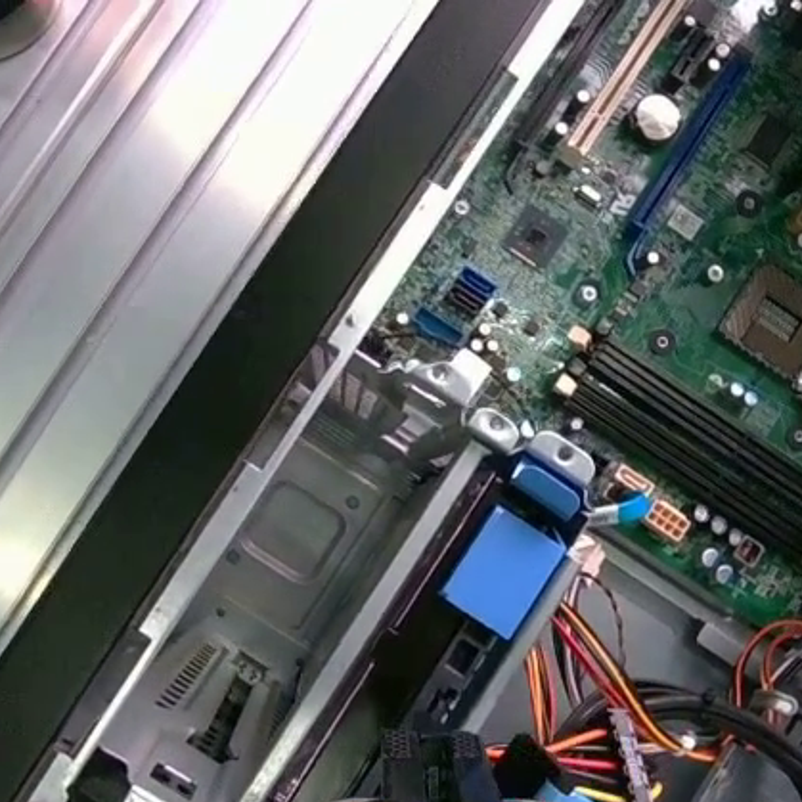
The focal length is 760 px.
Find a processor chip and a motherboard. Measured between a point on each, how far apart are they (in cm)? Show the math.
Processor chip: at (778, 320), depth ≈ 34.0 cm
Motherboard: at (734, 196), depth ≈ 34.1 cm
Difference in the image plane ≈ 6.0 cm
Depth difference = 34.1 - 34.0 = 0.1 cm
Straight-line distance = √(difference in the image plane² + depth difference²) = √(6.0² + 0.1²) = 6.0 cm
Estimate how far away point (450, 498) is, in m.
0.188
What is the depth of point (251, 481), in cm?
17.1
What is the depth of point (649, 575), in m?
0.343
